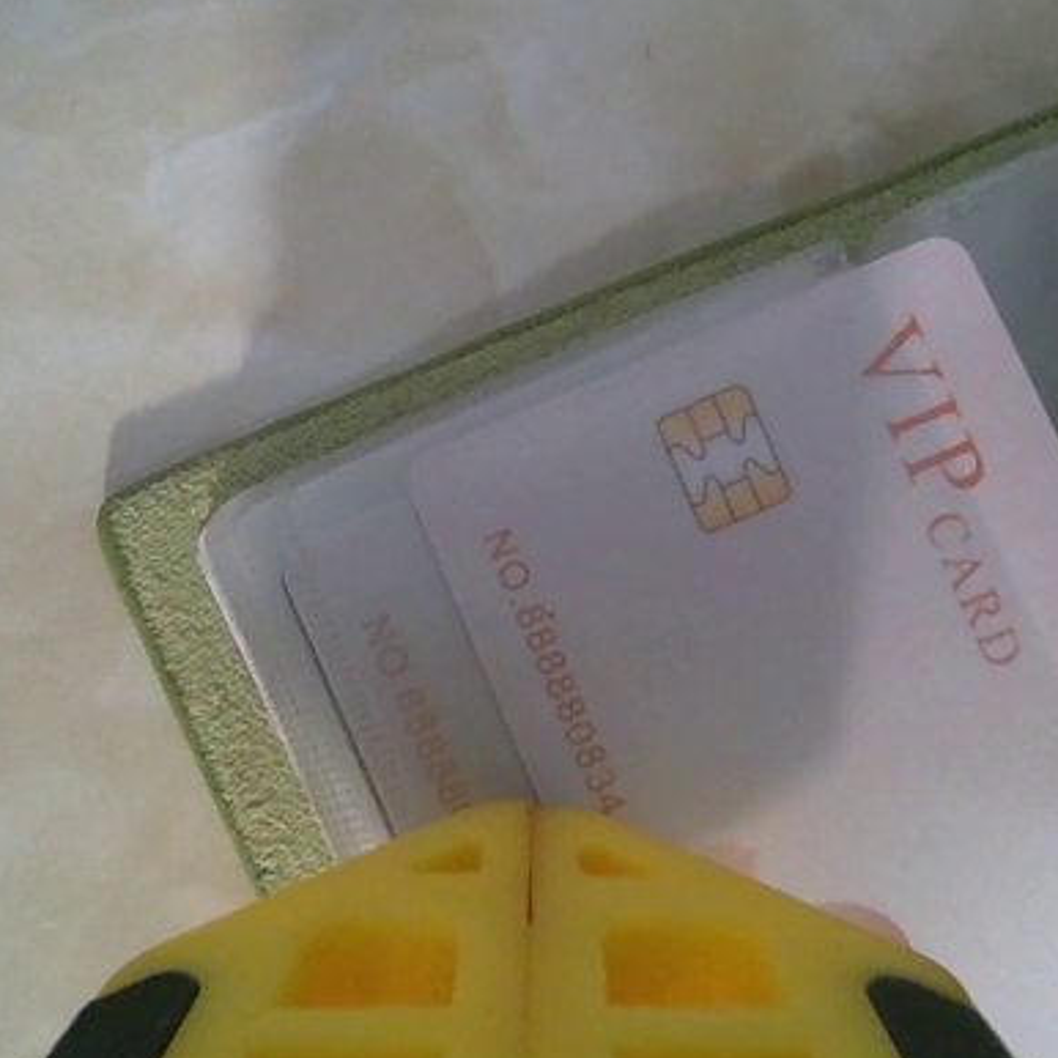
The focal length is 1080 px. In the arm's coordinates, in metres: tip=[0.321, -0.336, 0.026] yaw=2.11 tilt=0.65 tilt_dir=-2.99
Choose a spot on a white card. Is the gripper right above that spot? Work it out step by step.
White card: pixel (760, 574)
Where the gripper would land: (498, 838)
Gap right in the image ≈ 0.018 m
Gap up in the image ≈ 0.025 m
Image right, in the arm's axes = (cos(yaw), sin(yaw)) = (cos(2.11), sin(2.11)) = (-0.513, 0.858)
Image up, in the arm's axes = (-sin(yaw), cos(yaw)) = (-0.858, -0.513)
Move = gap right × image right + gap up × image up = 0.018 × (-0.513, 0.858) + 0.025 × (-0.858, -0.513) = (-0.031, 0.003) m
Target = tip + move = (0.321, -0.336) + (-0.031, 0.003) = (0.290, -0.333) m
Length of the move = √((-0.031)² + 0.003²) = 0.031 m
Lined up (within 0.02 m)? 0.031 ≥ 0.02, so no
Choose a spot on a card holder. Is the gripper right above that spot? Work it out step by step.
Card holder: pixel (187, 598)
Where the gripper would land: (498, 838)
Gap right in the image ≈ -0.030 m
Gap up in the image ≈ 0.022 m
Image right, in the arm's axes = (cos(yaw), sin(yaw)) = (cos(2.11), sin(2.11)) = (-0.513, 0.858)
Image up, in the arm's axes = (-sin(yaw), cos(yaw)) = (-0.858, -0.513)
Move = gap right × image right + gap up × image up = -0.030 × (-0.513, 0.858) + 0.022 × (-0.858, -0.513) = (-0.003, -0.037) m
Target = tip + move = (0.321, -0.336) + (-0.003, -0.037) = (0.318, -0.373) m
Length of the move = √((-0.003)² + (-0.037)²) = 0.037 m
Lined up (within 0.02 m)? 0.037 ≥ 0.02, so no
